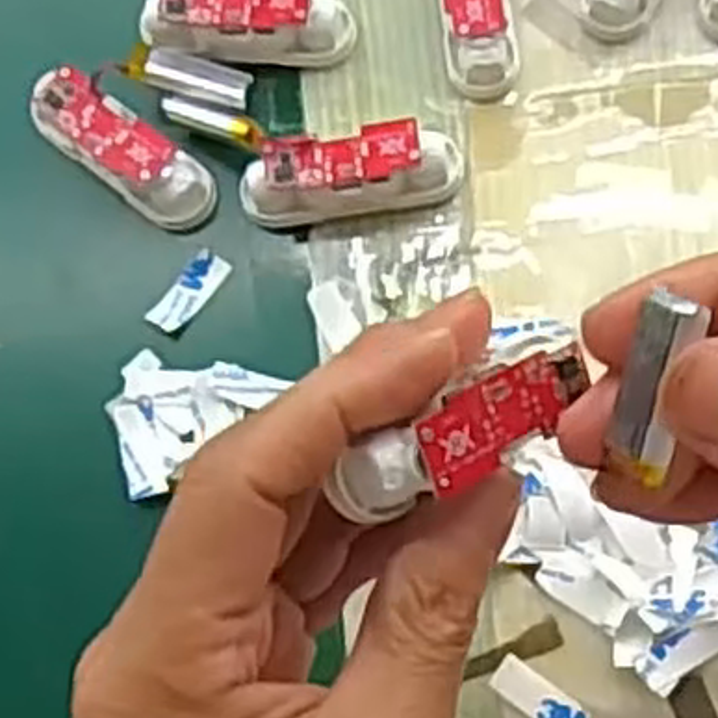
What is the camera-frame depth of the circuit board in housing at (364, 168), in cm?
36.9
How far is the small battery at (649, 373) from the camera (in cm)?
22.6
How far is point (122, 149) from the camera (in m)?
0.362
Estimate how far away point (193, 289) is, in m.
0.367
